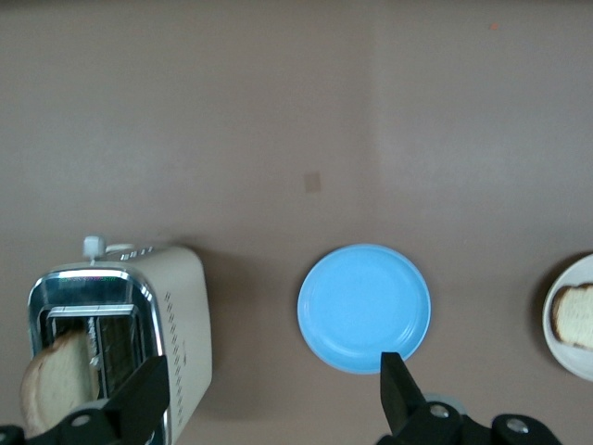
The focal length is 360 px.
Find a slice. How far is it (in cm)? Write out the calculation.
Position in the image: (571, 320)
Edge pixels: (572, 286), (572, 345)
Size in pixels = 345 − 286 = 59 px
Actual size ≈ 8.8 cm
Distance from the camera = focal length × actual size ÷ size in pixels = 360 × 8.8 ÷ 59 = 53.7 cm
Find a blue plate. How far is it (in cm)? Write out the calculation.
Position in the image: (363, 308)
Edge pixels: (297, 309), (430, 309)
Size in pixels = 430 − 297 = 133 px
Actual size ≈ 19.8 cm
Distance from the camera = focal length × actual size ÷ size in pixels = 360 × 19.8 ÷ 133 = 53.6 cm
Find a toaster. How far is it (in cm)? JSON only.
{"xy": [136, 298], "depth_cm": 39.1}
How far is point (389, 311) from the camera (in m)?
0.548
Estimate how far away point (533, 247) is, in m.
0.536
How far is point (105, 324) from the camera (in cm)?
40.7
